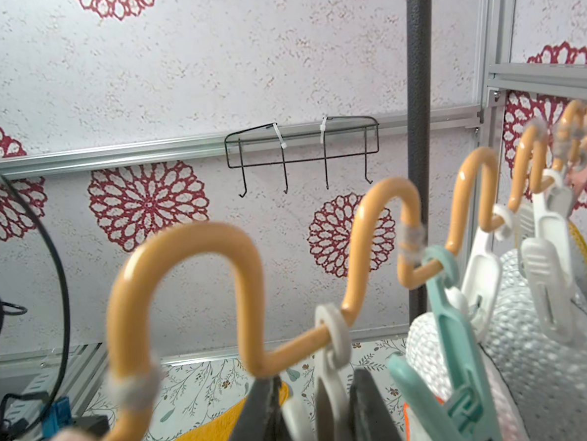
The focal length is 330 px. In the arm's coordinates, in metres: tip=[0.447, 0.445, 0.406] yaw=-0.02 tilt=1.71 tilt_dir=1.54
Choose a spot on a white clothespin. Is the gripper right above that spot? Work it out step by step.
White clothespin: at (326, 394)
Spot straight below the gripper: (316, 390)
Error right in the picture ≈ 0.003 m
Error up in the picture ≈ -0.012 m
Picture right, in the arm's axes = (cos(yaw), sin(yaw)) = (cos(-0.02), sin(-0.02)) = (1.000, -0.020)
Picture up, in the arm's axes = (-sin(yaw), cos(yaw)) = (0.020, 1.000)
Move = error right × picture right + error up × picture up = 0.003 × (1.000, -0.020) + (-0.012) × (0.020, 1.000) = (0.003, -0.012) m
New position = tip + move = (0.447, 0.445) + (0.003, -0.012) = (0.450, 0.433) m
Distance to move = √(0.003² + (-0.012)²) = 0.012 m
Lined up (within 0.02 m)? 0.012 < 0.02, so yes
